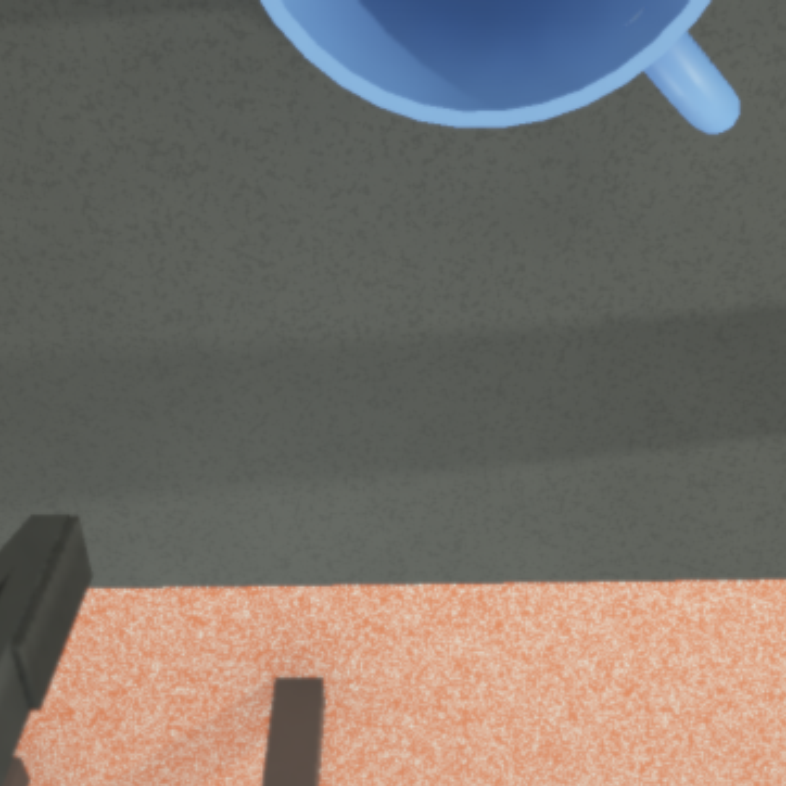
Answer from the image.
The TCP must translate sideways to align with the point at x=645, y=300, by 66 millimetres to the right.
Lining my fingers up with the point at x=383, y=281 takes a sideways move of 18 millimetres to the left.
Lining my fingers up with the point at x=587, y=344 takes a sideways move of 49 millimetres to the right.
The axial distance from the jaws to the point at x=587, y=344 is 189 millimetres.
Measured along the approach axis, the fingertips are short of the point at x=383, y=281 by 187 millimetres.
